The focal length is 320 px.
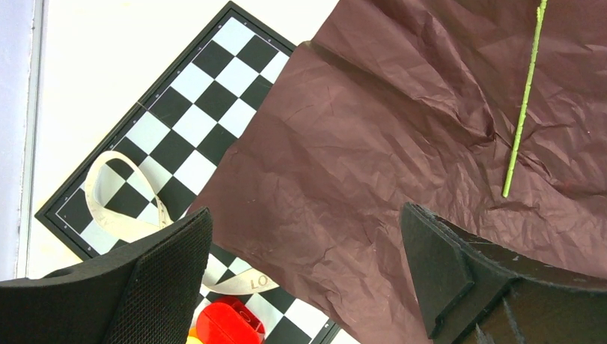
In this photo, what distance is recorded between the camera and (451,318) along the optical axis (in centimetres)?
9.9

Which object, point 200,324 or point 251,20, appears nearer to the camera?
point 200,324

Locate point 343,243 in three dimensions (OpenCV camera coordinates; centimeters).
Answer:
(3.9, 6.9, 31.3)

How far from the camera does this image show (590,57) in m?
0.366

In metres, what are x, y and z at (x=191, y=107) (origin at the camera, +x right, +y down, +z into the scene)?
(-0.121, -0.070, 0.354)

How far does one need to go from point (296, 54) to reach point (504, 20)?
25.6 centimetres

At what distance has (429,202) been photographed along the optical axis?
325 millimetres

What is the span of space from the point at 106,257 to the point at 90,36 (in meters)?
0.417

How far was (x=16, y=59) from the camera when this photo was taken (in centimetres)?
42.0

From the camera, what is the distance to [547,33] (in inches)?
14.72

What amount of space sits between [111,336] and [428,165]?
31.1cm

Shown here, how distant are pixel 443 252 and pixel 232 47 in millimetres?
335

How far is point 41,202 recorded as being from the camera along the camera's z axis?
357mm

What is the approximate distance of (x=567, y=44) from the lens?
1.214 feet

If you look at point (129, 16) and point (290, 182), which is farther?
point (129, 16)

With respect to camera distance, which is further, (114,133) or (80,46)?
(80,46)

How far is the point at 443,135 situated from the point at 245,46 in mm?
240

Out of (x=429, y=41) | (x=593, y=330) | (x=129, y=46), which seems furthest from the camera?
(x=129, y=46)

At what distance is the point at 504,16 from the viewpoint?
1.237 feet

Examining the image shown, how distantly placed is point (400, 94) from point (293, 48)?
0.131 meters

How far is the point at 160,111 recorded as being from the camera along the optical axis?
35.4 centimetres

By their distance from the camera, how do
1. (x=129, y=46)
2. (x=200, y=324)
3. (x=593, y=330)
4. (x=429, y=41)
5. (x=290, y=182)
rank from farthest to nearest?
(x=129, y=46), (x=429, y=41), (x=290, y=182), (x=200, y=324), (x=593, y=330)

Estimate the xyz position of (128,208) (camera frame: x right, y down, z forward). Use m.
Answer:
(-0.180, 0.038, 0.335)
